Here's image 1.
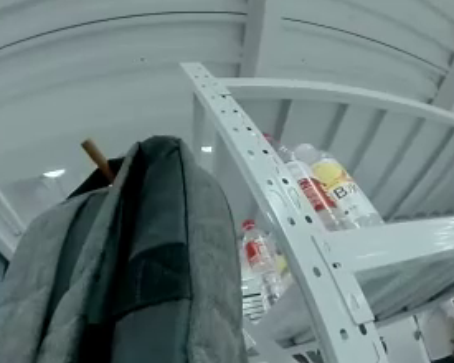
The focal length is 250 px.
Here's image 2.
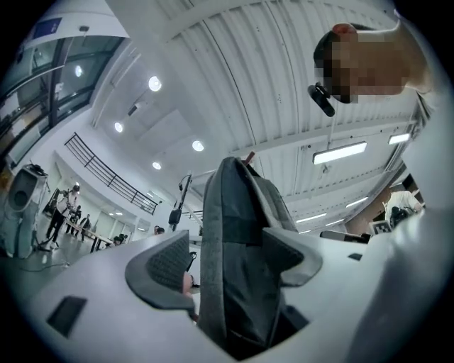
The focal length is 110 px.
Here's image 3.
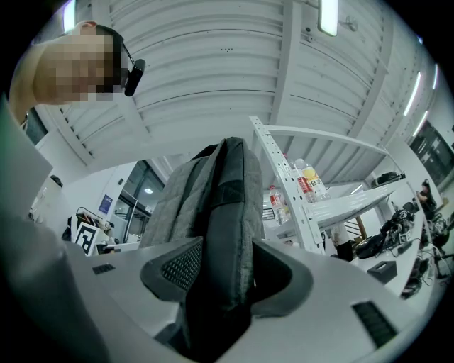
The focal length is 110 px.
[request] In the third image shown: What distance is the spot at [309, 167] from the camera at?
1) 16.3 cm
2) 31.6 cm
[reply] 2) 31.6 cm
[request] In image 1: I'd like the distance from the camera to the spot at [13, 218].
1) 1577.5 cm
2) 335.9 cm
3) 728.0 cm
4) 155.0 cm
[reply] 2) 335.9 cm
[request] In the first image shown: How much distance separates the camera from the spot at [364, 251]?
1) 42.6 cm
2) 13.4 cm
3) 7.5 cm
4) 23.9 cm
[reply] 4) 23.9 cm
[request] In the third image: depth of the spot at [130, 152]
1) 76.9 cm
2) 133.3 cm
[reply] 2) 133.3 cm
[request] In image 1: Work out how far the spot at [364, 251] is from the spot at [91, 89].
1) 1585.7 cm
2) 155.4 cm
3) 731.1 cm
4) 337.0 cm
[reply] 2) 155.4 cm
